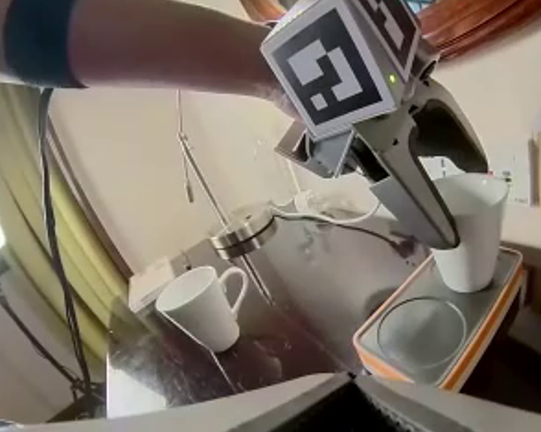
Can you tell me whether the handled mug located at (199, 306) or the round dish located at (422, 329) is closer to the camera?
The round dish.
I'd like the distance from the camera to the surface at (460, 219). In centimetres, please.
About 17.2 centimetres.
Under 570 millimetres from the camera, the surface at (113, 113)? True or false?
False.
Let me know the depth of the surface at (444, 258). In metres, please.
About 0.207 metres.
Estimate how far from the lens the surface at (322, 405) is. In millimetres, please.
About 81 millimetres.
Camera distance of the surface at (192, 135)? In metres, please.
About 1.298 metres.
